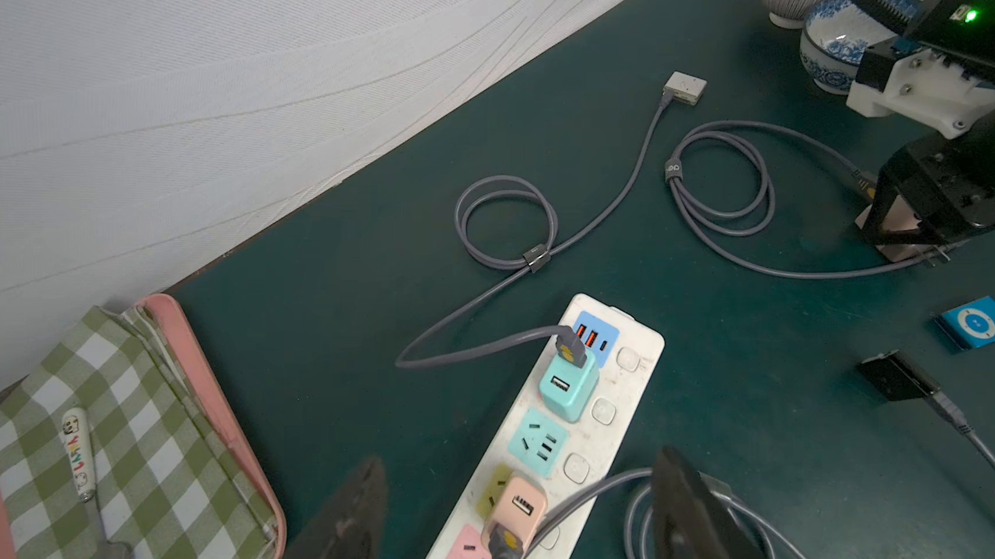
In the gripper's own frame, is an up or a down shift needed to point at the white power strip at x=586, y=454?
down
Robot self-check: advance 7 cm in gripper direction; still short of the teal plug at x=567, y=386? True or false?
True
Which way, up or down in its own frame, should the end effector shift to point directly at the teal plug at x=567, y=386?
down
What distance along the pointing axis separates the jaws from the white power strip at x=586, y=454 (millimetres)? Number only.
123
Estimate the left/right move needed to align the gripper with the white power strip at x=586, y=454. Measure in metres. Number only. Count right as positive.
0.059
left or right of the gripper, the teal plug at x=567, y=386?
right
